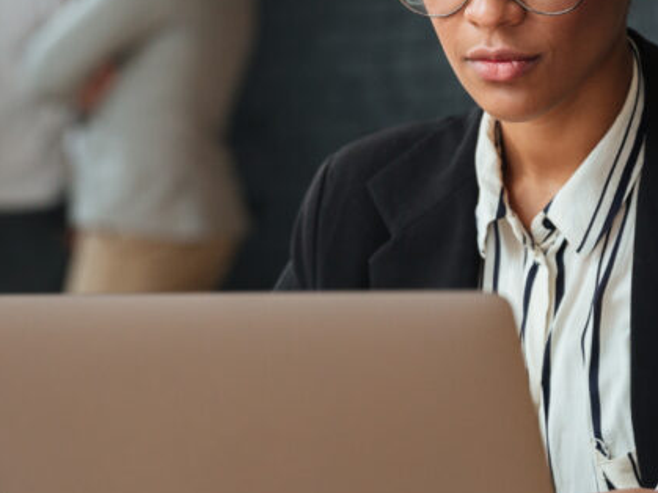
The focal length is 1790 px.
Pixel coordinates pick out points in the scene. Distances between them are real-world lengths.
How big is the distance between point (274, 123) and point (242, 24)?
1786 millimetres

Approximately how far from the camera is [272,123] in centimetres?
537

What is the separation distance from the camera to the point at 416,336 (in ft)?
2.82

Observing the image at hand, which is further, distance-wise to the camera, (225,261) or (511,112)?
(225,261)

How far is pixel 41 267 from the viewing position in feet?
12.4

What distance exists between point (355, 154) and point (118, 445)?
65 centimetres

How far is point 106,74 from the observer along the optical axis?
3612 mm

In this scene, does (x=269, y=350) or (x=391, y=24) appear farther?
(x=391, y=24)

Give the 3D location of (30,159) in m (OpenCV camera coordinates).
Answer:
(-0.63, -0.18, 3.78)

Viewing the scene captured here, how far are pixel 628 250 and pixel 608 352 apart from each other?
8 cm

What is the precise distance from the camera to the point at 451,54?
1.39 m

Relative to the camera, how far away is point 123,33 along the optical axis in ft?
11.3

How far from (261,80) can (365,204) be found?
12.8 feet

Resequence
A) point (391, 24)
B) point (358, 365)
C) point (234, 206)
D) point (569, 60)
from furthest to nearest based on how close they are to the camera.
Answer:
point (391, 24)
point (234, 206)
point (569, 60)
point (358, 365)

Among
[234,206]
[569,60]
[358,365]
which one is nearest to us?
[358,365]

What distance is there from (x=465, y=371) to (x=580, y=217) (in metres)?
0.59

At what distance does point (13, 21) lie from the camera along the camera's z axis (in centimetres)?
381

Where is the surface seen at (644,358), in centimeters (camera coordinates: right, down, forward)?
(23, 8, 134)

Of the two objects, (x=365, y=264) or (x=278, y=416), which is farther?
(x=365, y=264)

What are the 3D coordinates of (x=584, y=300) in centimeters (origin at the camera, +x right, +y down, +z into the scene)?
(20, 4, 141)

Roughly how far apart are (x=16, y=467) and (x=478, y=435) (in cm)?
28

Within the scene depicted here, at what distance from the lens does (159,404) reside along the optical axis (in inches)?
36.9

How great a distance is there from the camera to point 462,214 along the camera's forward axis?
1.47 meters
